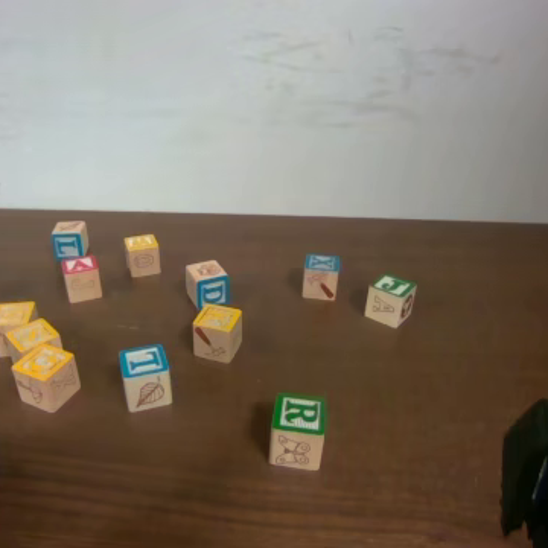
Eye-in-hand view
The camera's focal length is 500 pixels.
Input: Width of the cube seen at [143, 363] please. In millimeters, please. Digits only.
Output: 30
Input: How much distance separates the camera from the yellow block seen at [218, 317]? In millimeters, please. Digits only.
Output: 381
